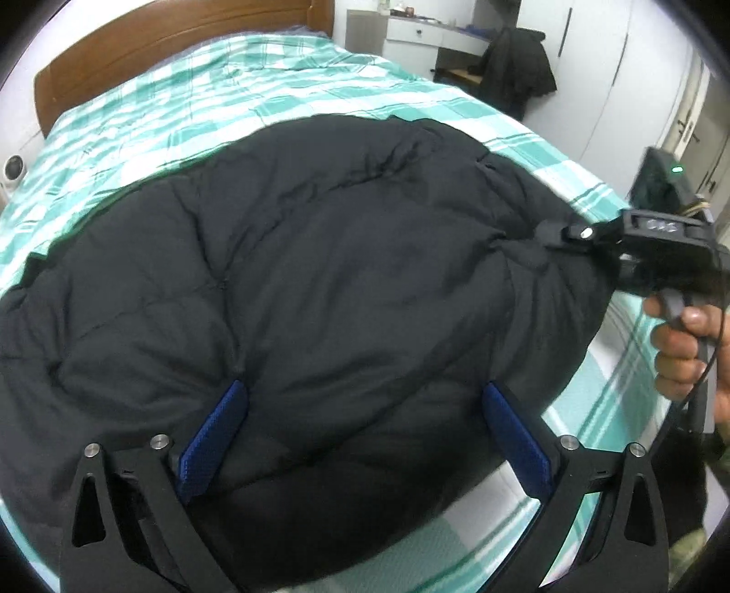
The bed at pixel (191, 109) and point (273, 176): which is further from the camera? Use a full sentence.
Of the two, the bed at pixel (191, 109) and point (273, 176), the farther is the bed at pixel (191, 109).
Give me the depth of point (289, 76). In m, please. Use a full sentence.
In this image, the depth of point (289, 76) is roughly 0.651 m.
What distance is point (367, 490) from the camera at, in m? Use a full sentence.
From where the picture was taken, point (367, 490) is about 0.080 m away.
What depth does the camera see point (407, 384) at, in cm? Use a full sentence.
Point (407, 384) appears at a camera distance of 9.8 cm.
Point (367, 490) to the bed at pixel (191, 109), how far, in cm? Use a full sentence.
distance from point (367, 490) to the bed at pixel (191, 109) is roughly 83.2 cm
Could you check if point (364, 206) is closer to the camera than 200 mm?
yes
